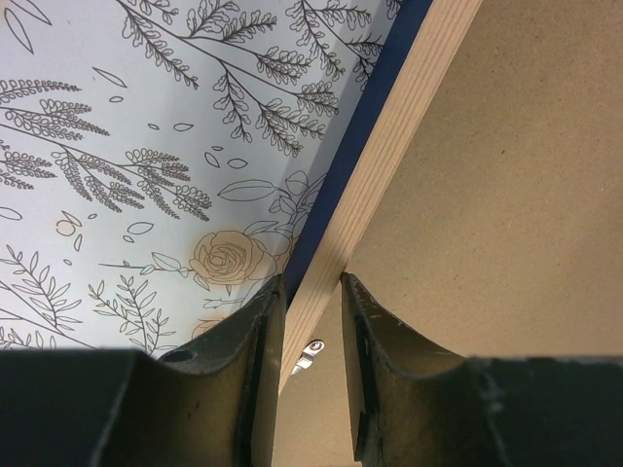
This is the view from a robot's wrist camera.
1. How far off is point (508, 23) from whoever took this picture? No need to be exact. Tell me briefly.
About 129mm.
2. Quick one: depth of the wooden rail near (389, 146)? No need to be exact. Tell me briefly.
Roughly 129mm.
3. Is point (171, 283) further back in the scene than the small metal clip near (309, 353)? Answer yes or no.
no
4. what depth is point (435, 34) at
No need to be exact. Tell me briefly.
114mm.
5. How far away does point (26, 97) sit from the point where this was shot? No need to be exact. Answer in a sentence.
Point (26, 97) sits about 108mm away.
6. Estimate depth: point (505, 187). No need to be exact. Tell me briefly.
Maybe 165mm.
